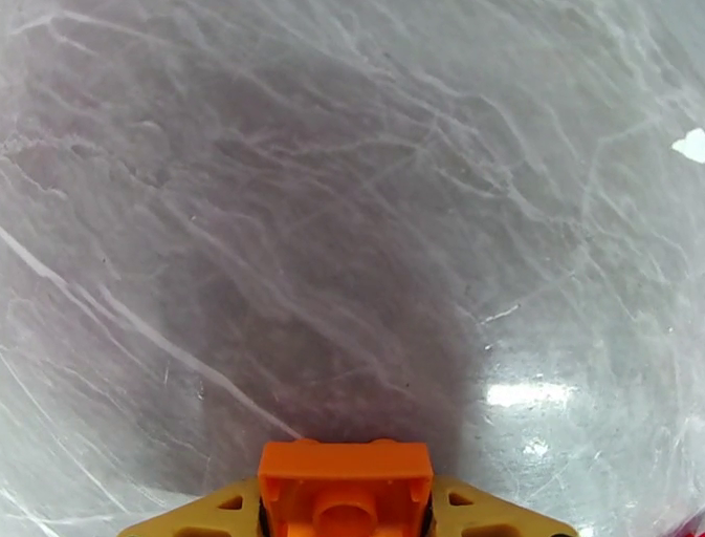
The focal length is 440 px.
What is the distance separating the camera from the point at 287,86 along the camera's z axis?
68 mm

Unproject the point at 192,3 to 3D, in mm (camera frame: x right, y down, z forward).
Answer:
(-28, -47, 63)

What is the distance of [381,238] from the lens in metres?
0.075

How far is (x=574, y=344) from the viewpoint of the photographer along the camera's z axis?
8.2cm

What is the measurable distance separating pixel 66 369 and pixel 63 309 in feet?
0.050

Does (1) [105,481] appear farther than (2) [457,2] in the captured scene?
Yes

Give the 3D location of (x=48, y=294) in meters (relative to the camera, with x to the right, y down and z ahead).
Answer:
(-0.066, 0.005, 0.077)

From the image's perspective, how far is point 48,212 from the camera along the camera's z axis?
0.072 metres

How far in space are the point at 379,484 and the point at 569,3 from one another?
3.77 inches

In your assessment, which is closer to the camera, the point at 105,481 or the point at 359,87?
the point at 359,87

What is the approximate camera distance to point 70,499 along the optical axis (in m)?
0.095

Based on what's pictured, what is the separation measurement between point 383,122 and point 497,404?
0.197 feet

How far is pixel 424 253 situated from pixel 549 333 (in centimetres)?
3.1

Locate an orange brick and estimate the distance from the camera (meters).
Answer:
(344,478), 0.070 meters

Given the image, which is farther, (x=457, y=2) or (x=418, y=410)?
(x=418, y=410)

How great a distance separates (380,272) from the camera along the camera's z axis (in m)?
0.077

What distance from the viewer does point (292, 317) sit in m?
0.079

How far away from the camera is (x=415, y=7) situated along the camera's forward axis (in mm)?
64
